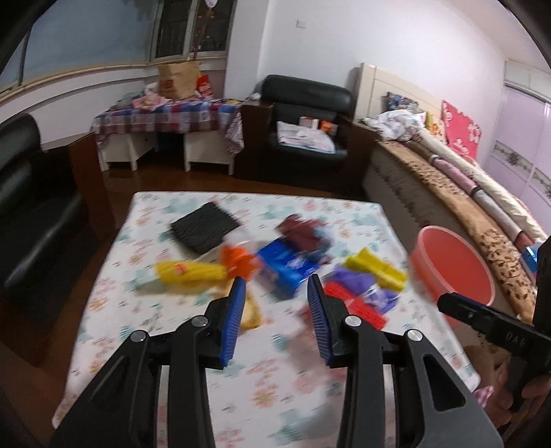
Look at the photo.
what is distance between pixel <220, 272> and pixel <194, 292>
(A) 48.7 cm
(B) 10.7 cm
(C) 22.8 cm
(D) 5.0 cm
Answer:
D
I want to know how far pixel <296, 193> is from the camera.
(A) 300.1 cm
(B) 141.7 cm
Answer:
B
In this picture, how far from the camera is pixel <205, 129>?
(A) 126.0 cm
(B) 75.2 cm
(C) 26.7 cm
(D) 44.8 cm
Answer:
A
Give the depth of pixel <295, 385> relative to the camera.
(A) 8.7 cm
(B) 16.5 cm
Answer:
B
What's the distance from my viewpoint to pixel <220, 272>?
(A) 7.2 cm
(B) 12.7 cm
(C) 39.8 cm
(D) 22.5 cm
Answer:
D
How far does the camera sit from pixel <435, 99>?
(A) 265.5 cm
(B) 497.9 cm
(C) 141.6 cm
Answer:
C
